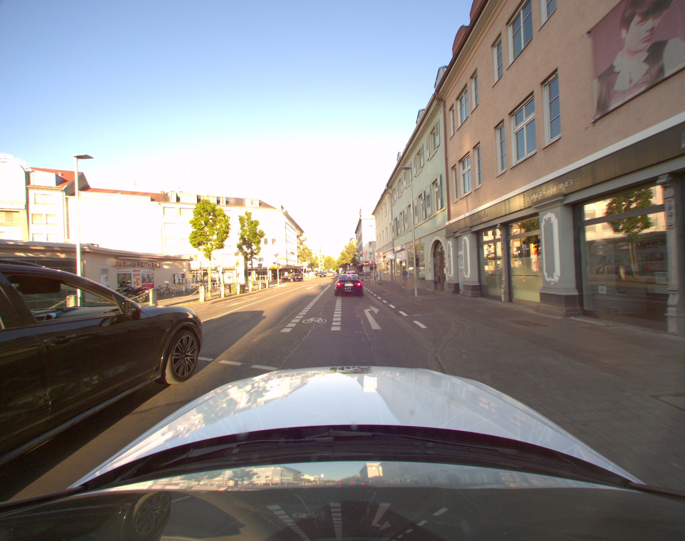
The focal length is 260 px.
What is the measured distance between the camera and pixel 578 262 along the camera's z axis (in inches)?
270

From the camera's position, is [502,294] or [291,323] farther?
[502,294]

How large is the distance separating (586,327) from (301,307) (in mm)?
9455

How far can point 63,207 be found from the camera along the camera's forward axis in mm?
44332

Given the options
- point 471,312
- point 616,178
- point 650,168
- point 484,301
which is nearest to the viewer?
point 650,168

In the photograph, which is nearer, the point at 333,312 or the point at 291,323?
the point at 291,323

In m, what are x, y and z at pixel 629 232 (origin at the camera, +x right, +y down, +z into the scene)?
(7.96, -1.02, 7.22)

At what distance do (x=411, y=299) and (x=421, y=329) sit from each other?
6.34 m

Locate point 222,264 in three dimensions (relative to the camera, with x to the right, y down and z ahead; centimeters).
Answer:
(-2687, -87, 5535)

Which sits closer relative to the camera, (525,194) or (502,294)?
(525,194)

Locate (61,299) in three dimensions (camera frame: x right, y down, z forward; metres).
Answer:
(-2.67, 0.28, 2.39)

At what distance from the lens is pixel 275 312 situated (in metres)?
10.6

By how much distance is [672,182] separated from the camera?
482 cm

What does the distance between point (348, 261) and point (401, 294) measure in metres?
60.2

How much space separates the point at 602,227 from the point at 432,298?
22.3 ft

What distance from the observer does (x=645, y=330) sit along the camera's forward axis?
5.04m

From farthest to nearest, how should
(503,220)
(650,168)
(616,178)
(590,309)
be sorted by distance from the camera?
(503,220), (590,309), (616,178), (650,168)

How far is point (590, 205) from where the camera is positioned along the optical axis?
22.8 feet

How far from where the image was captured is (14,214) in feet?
136

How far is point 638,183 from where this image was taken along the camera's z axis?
5419 mm

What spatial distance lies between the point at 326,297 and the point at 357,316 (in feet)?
24.8

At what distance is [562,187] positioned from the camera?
679cm

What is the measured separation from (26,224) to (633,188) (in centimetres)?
6958
